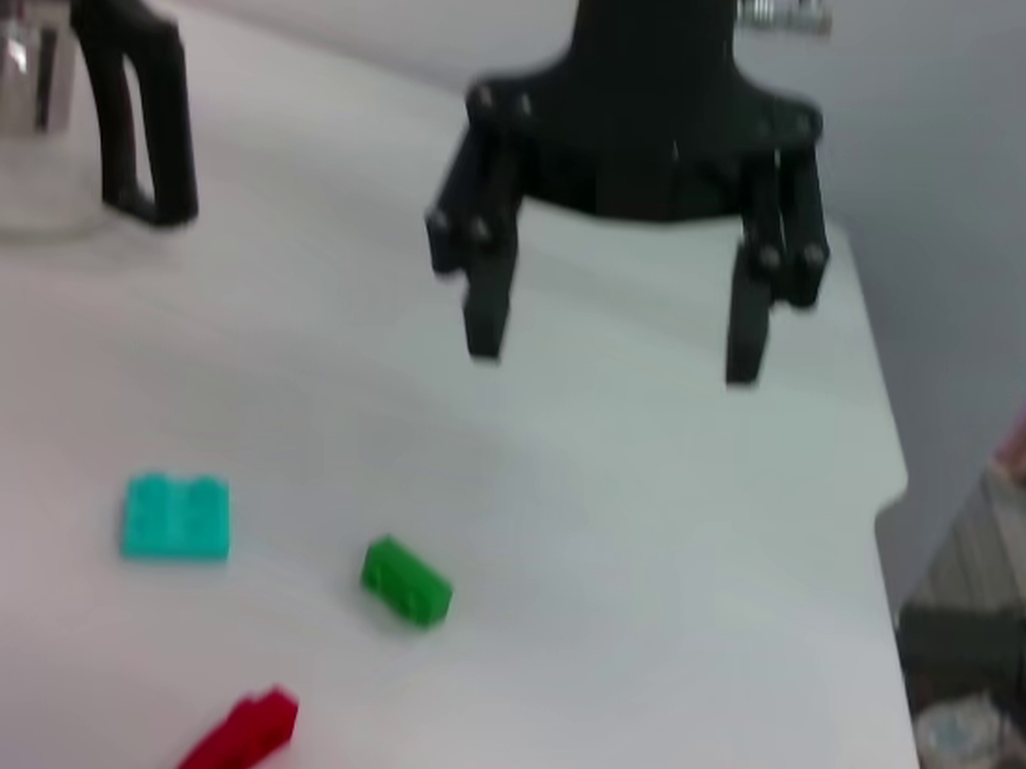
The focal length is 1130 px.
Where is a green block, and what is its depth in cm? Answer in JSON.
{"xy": [405, 581], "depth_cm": 36.3}
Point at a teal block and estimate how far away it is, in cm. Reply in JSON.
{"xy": [177, 516], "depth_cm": 36.3}
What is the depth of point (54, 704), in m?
0.301
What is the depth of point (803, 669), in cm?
40.4
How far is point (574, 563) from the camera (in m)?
0.416
